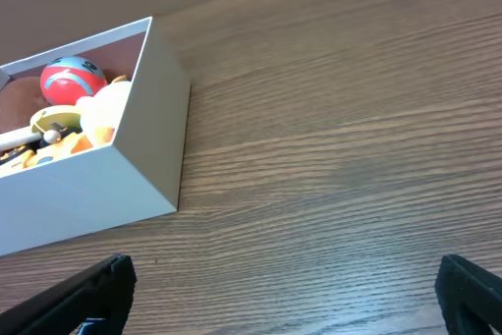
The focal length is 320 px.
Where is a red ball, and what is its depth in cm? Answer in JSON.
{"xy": [73, 80], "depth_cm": 31.2}
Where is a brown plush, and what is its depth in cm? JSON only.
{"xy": [19, 102], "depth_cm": 31.4}
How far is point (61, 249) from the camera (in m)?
0.287
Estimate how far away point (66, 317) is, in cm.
6.9
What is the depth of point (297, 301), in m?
0.206
